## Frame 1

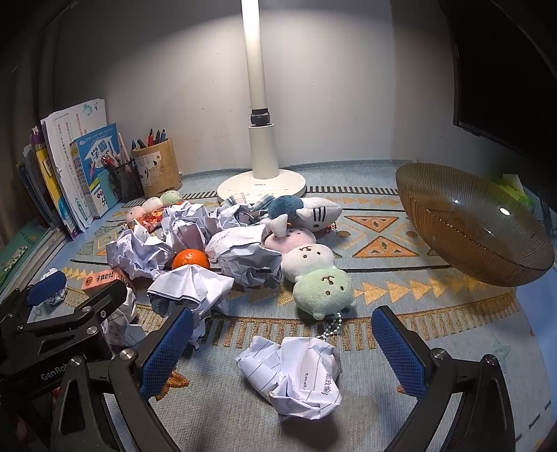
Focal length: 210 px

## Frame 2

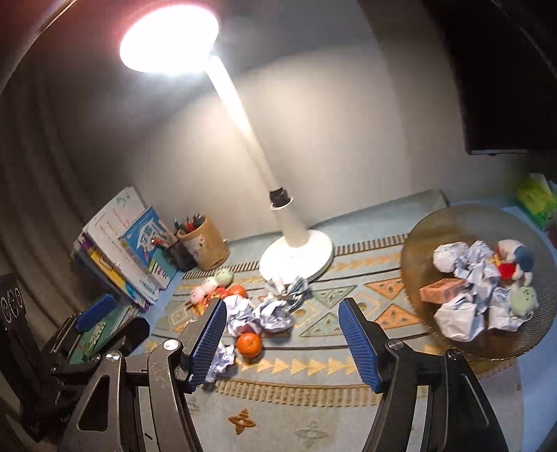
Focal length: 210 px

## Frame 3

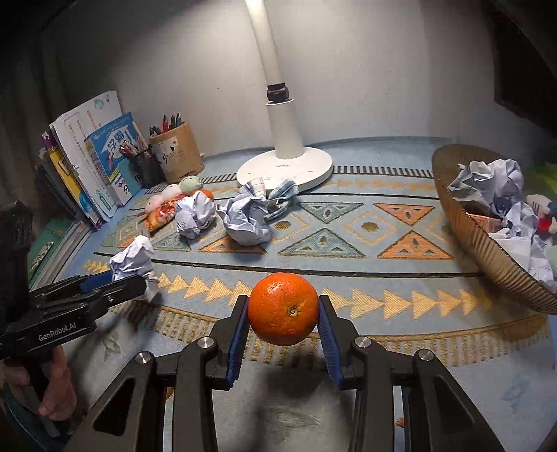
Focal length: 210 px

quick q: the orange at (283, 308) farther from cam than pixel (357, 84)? No
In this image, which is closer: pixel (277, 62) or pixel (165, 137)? Pixel (277, 62)
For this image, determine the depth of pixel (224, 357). 70 millimetres
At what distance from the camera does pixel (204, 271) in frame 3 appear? 222 millimetres
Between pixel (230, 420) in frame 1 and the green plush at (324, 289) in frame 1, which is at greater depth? The green plush at (324, 289) in frame 1
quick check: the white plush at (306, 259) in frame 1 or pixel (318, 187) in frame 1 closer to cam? The white plush at (306, 259) in frame 1
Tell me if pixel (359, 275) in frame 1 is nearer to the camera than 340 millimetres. Yes
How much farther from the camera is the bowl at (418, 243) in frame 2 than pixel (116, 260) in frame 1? 108 millimetres
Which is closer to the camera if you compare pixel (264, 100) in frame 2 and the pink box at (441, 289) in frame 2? The pink box at (441, 289) in frame 2
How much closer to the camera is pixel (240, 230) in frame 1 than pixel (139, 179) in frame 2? 325 millimetres
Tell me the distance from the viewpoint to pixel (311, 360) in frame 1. 116 millimetres
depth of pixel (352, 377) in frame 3 61 millimetres
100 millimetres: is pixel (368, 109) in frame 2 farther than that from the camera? Yes
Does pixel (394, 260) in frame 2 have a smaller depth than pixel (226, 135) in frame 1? Yes
